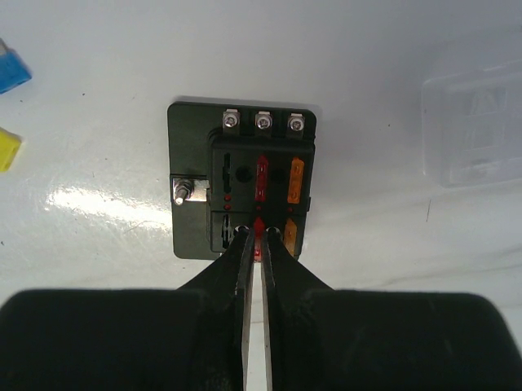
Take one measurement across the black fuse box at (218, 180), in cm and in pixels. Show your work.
Real size ≈ 7.0 cm
Opposite edges: (169, 177), (309, 186)
Size in the image = √((309 − 169)² + (186 − 177)²) = 140 px
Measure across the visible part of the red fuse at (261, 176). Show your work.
Real size ≈ 2.2 cm
Opposite edges: (260, 202), (263, 155)
Size in the image = √((263 − 260)² + (202 − 155)²) = 47 px
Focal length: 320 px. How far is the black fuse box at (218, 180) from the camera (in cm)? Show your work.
Distance from the camera = focal length × real size / size in the image = 320 × 7.0 / 140 = 16.0 cm
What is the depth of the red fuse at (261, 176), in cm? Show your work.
Distance from the camera = focal length × real size / size in the image = 320 × 2.2 / 47 = 15.0 cm
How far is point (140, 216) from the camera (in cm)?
17.4
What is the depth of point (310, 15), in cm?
13.7
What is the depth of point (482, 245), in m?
0.185
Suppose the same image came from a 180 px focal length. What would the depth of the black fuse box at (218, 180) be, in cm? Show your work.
Distance from the camera = focal length × real size / size in the image = 180 × 7.0 / 140 = 9.0 cm
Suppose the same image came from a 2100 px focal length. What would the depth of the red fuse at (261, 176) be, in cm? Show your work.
Distance from the camera = focal length × real size / size in the image = 2100 × 2.2 / 47 = 98.3 cm
